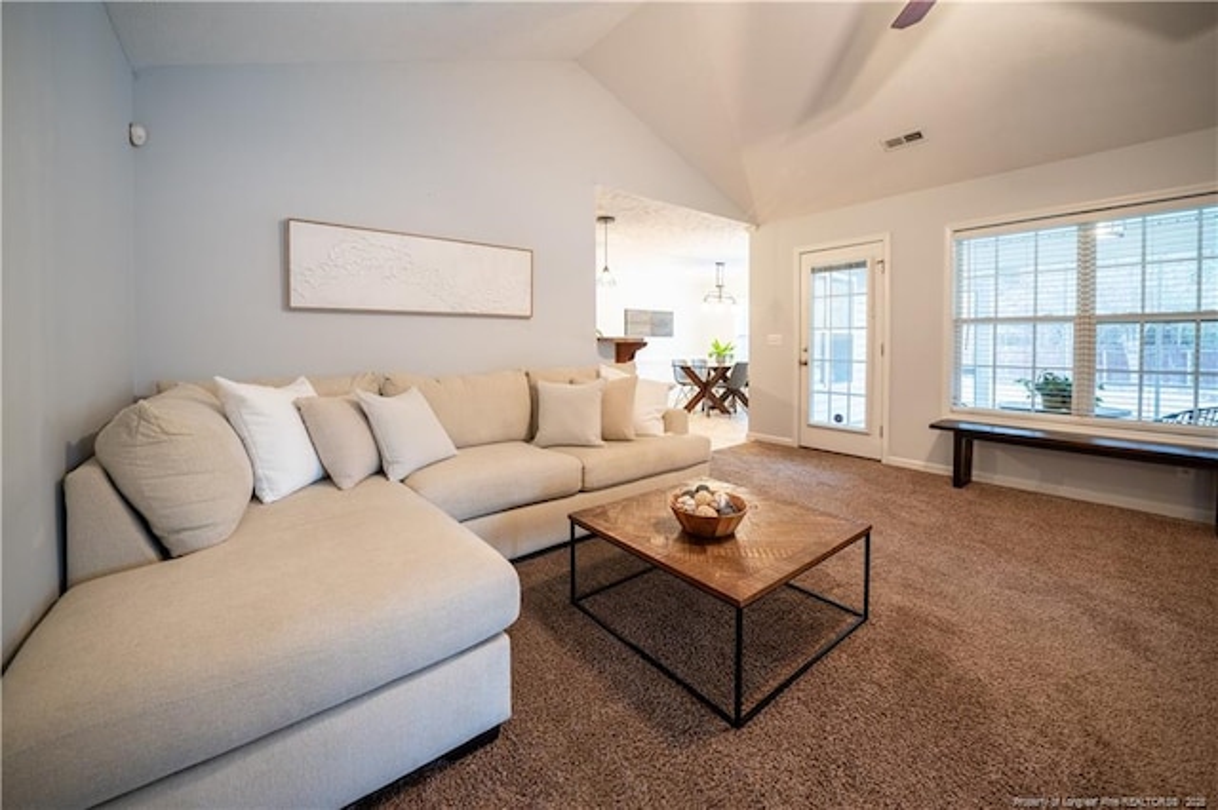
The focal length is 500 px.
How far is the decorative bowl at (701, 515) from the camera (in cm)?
163.6
